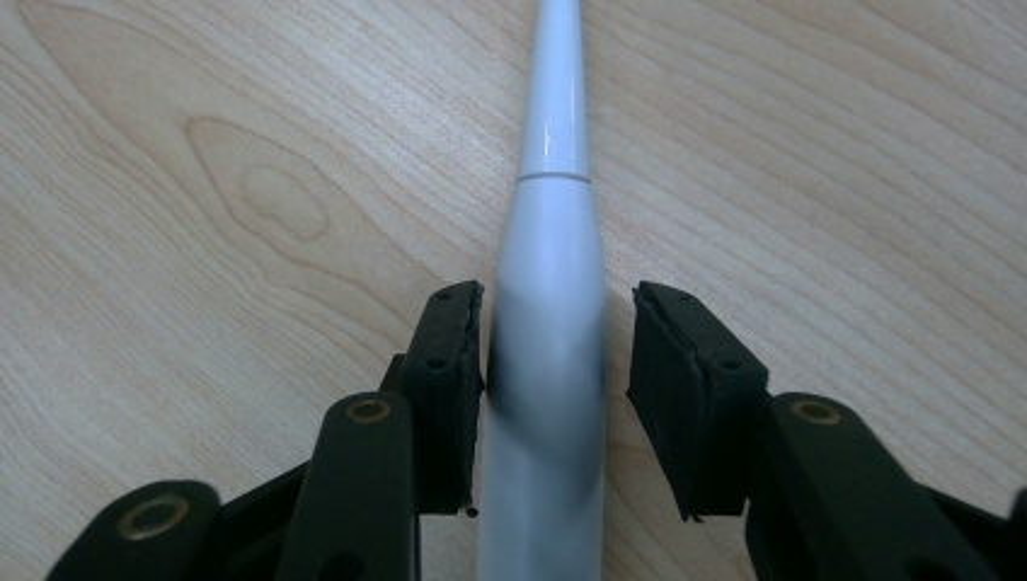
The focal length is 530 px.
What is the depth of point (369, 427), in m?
0.065
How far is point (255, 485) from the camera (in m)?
0.123
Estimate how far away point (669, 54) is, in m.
0.124
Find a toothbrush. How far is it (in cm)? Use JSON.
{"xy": [541, 533], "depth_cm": 8.6}
